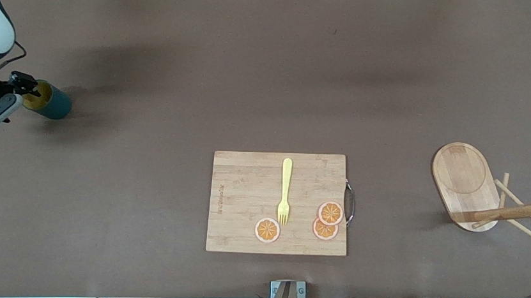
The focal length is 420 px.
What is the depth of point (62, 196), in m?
1.046
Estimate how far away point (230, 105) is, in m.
1.125
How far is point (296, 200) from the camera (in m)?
1.016
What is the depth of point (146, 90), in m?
1.140
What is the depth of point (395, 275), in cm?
96.8
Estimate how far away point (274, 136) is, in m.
1.094
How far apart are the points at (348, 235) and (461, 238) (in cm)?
26.5
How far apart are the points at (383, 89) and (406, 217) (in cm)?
33.1
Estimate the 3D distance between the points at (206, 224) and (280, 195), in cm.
18.9
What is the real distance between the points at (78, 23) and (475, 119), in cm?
113.4
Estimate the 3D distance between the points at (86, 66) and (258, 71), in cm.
48.0
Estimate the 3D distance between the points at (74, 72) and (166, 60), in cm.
25.4
